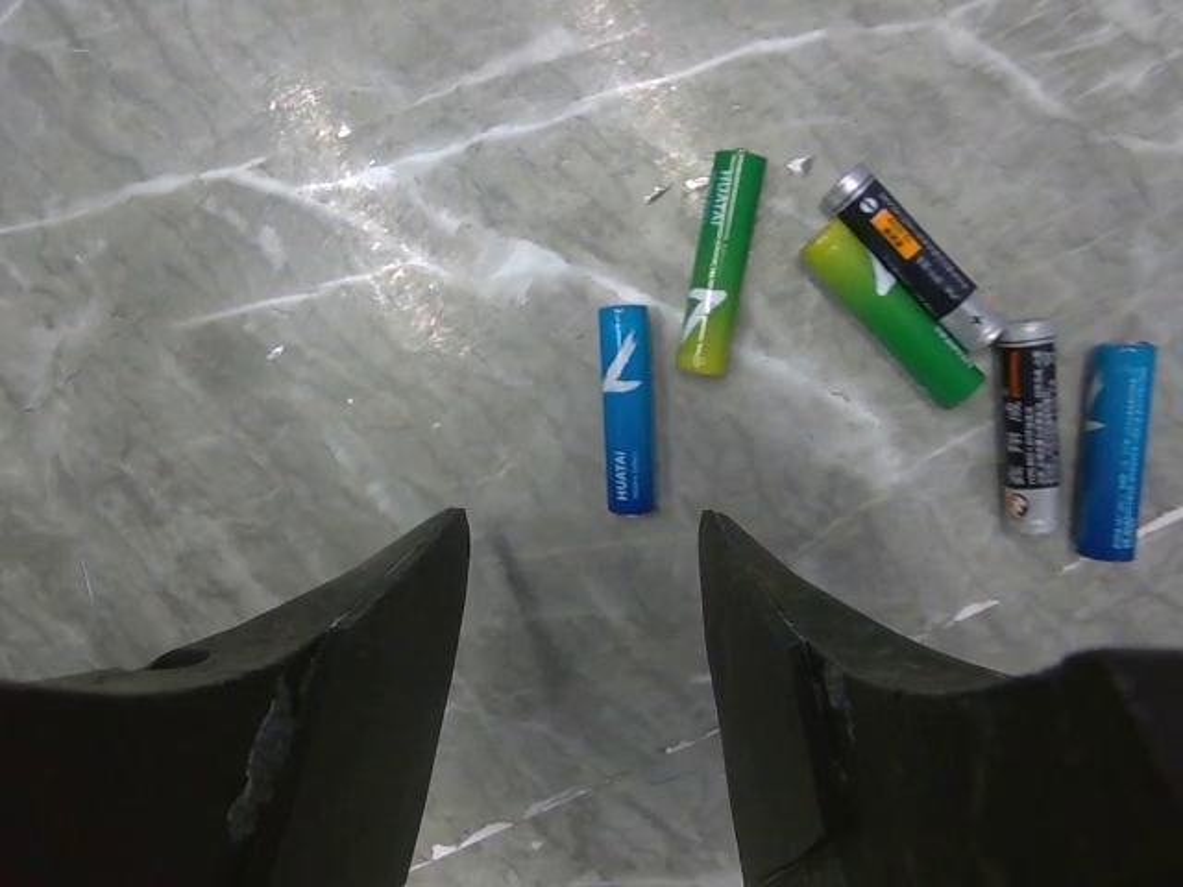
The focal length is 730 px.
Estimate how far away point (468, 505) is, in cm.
16.4
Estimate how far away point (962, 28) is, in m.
0.137
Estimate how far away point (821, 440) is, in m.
0.153
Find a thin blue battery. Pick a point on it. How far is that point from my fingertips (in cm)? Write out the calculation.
Where the fingertips would meet: at (578, 529), depth ≈ 14.9 cm
Thin blue battery: at (625, 364), depth ≈ 14.5 cm
Ahead = object depth - fingertip depth = 14.5 - 14.9 = -0.4 cm
Right of the fingertips ≈ 0.9 cm
Down from the fingertips ≈ -3.3 cm
Straight-line distance = sqrt(ahead^2 + right^2 + down^2) = sqrt((-0.4)^2 + 0.9^2 + (-3.3)^2) = 3.4 cm
